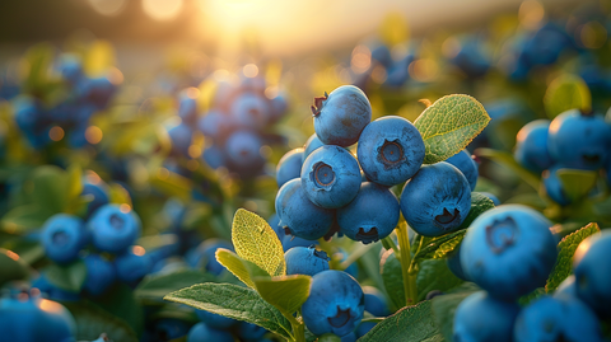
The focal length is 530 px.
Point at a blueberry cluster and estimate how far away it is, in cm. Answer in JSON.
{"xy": [367, 177], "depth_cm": 11.7}
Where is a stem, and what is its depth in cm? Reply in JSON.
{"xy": [406, 265], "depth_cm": 12.5}
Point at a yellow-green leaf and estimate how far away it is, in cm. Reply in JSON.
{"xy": [449, 126], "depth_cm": 11.3}
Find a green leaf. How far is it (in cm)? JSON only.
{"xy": [234, 305], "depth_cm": 11.6}
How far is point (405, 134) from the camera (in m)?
0.109
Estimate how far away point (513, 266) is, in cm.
8.8
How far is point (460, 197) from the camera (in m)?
0.110
